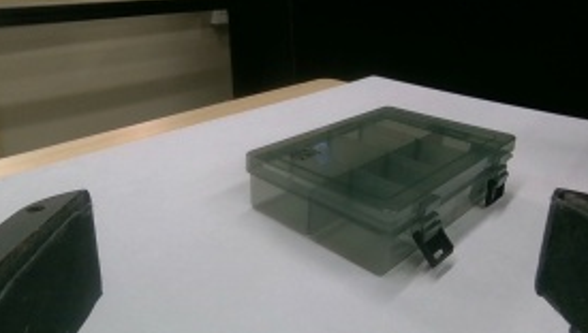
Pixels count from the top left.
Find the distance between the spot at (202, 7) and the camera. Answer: Depth: 1437 mm.
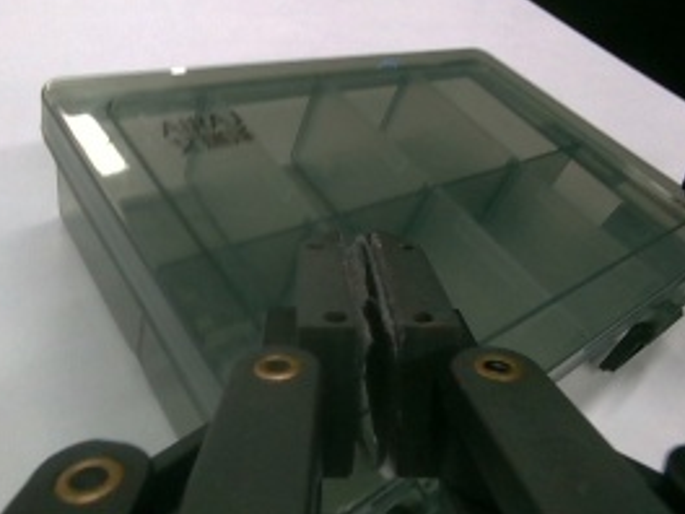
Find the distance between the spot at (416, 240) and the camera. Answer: Depth: 180 mm.
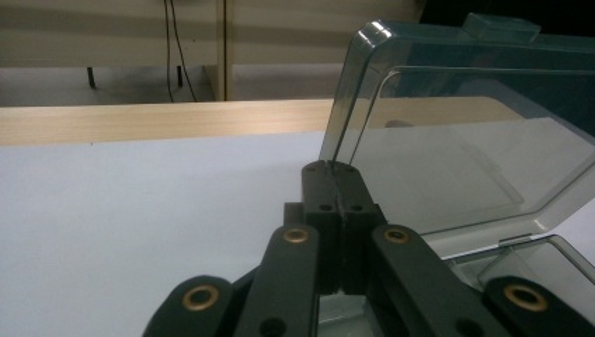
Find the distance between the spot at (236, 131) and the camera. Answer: Depth: 352 mm.
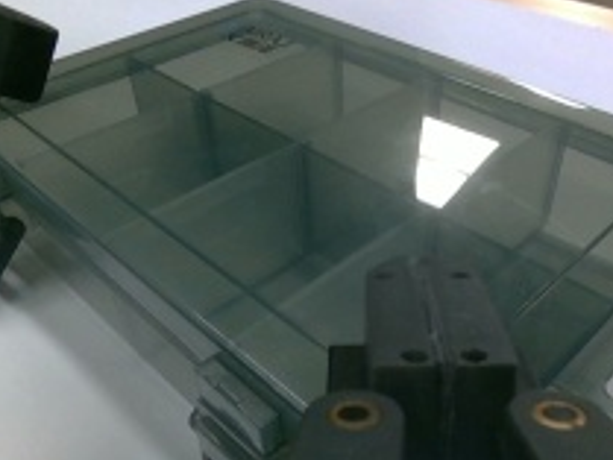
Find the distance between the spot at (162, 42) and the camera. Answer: Depth: 250 mm.
